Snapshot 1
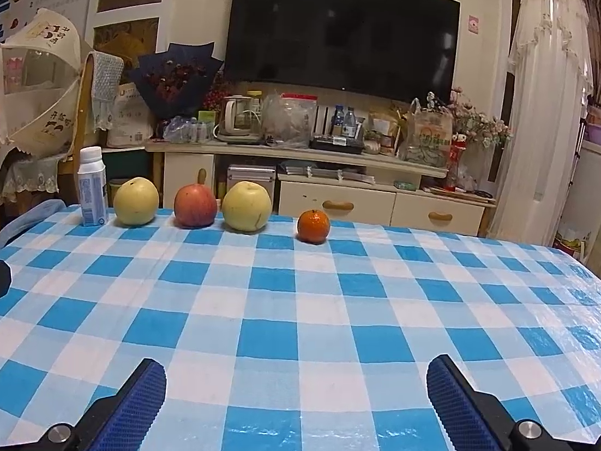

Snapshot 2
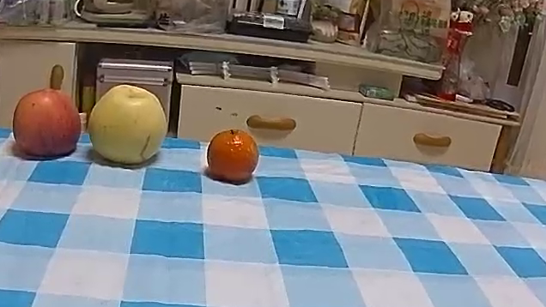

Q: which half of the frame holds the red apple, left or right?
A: Left
